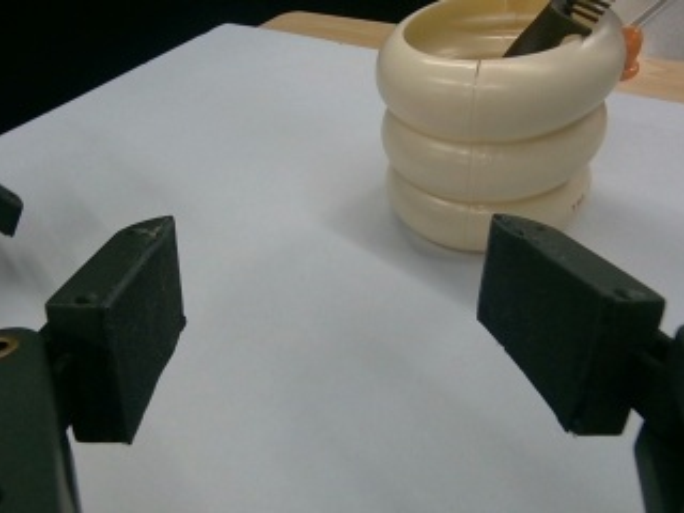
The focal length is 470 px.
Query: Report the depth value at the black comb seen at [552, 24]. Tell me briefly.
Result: Somewhere near 19.8 centimeters.
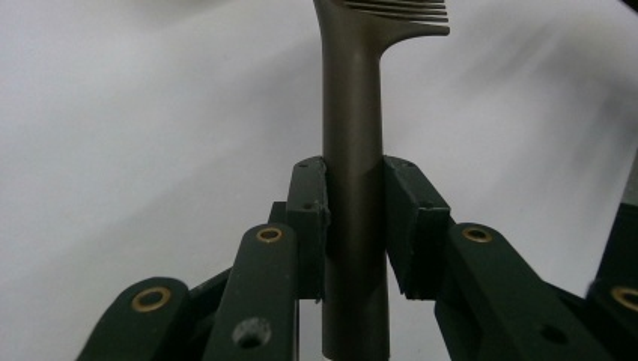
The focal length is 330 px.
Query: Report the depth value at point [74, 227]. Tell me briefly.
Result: Somewhere near 13.5 centimeters.
